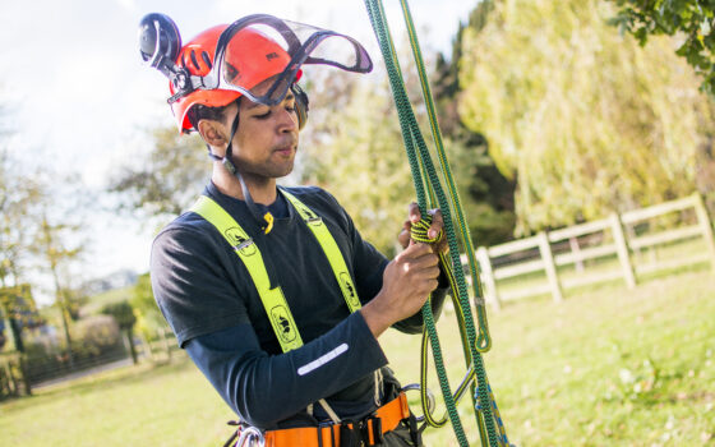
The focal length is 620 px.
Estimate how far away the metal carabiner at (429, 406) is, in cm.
217.7
